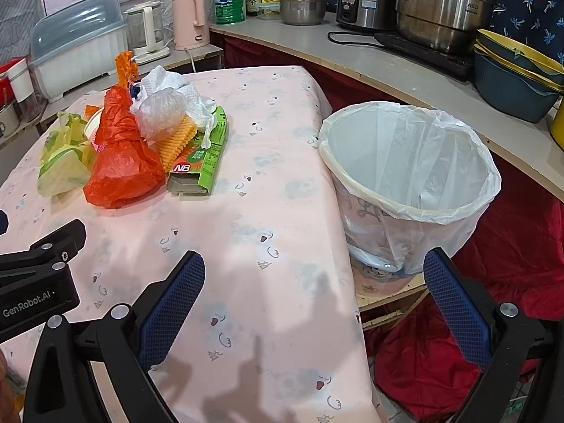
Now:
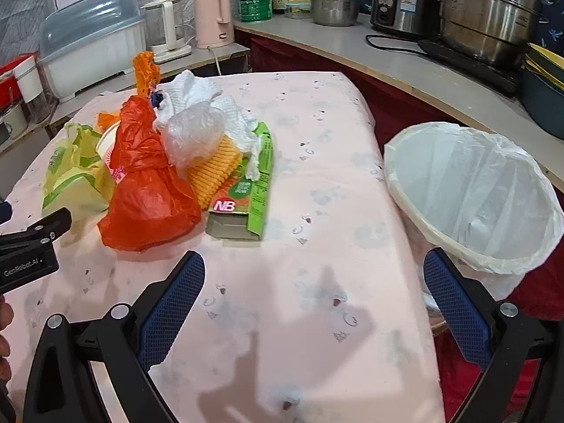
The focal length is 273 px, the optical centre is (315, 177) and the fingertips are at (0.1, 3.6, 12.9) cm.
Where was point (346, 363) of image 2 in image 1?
[266, 287]
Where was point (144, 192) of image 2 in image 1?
[119, 156]
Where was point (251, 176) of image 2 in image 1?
[204, 145]
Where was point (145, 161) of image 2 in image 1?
[122, 135]
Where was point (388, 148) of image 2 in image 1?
[326, 122]
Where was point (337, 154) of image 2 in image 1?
[281, 129]
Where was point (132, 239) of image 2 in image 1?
[109, 196]
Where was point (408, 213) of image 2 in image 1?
[334, 171]
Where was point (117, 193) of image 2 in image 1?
[99, 159]
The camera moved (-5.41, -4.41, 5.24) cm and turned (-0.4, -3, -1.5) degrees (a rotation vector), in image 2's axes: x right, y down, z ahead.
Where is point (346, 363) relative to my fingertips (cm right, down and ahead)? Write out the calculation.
Match in image 1: (266, 287)
Lens distortion: too large to triangulate
Depth: about 16.2 cm
Right of the camera: about 2.2 cm
Down from the camera: about 13.3 cm
Offset = (right, down, depth) - fingertips = (2.2, 13.3, 16.2) - (0.1, 3.6, 12.9) = (2.1, 9.7, 3.3) cm
If I closed now, would that point be between the fingertips? no
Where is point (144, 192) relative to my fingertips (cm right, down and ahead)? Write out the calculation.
Match in image 1: (119, 156)
Lens distortion: too large to triangulate
Depth: about 20.7 cm
Right of the camera: about -15.2 cm
Down from the camera: about 1.3 cm
Offset = (right, down, depth) - fingertips = (-15.2, 1.3, 20.7) - (0.1, 3.6, 12.9) = (-15.3, -2.3, 7.8) cm
If I closed now, would that point be between the fingertips? no
